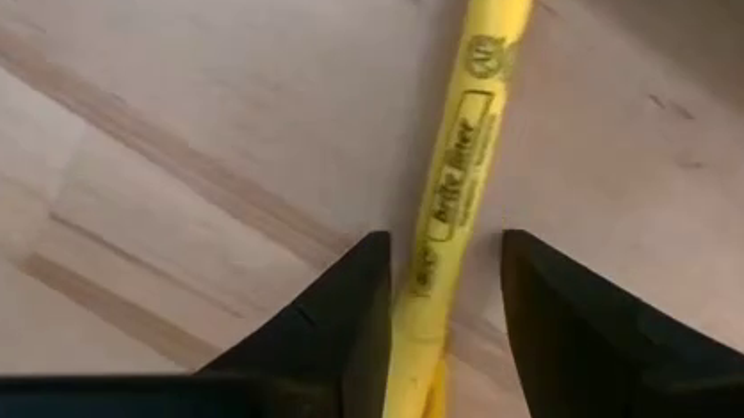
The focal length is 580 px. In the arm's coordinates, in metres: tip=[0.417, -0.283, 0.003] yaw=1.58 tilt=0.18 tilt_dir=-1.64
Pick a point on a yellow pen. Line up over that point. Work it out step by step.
Yellow pen: at (469, 139)
Going straight down, the gripper lands at: (453, 252)
Gap right in the image ≈ 0.002 m
Gap up in the image ≈ 0.025 m
Image right, in the arm's axes = (cos(yaw), sin(yaw)) = (cos(1.58), sin(1.58)) = (-0.009, 1.000)
Image up, in the arm's axes = (-sin(yaw), cos(yaw)) = (-1.000, -0.009)
Move = gap right × image right + gap up × image up = 0.002 × (-0.009, 1.000) + 0.025 × (-1.000, -0.009) = (-0.025, 0.002) m
Target = tip + move = (0.417, -0.283) + (-0.025, 0.002) = (0.392, -0.281) m
Length of the move = √((-0.025)² + 0.002²) = 0.025 m
Lined up already (within 0.02 m)? 0.025 ≥ 0.02, so no
